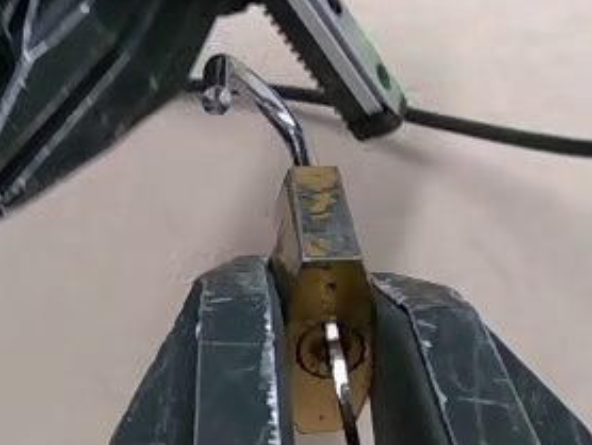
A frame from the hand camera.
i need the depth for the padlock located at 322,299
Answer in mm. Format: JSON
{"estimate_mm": 93}
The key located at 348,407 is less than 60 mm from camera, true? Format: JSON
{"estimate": false}
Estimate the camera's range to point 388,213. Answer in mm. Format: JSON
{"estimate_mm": 285}
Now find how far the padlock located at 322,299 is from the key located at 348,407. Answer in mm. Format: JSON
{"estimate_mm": 12}
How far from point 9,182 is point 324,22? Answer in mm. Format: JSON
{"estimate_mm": 77}
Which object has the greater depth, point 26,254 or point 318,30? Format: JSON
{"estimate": "point 26,254"}
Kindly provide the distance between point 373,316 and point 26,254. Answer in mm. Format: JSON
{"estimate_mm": 207}
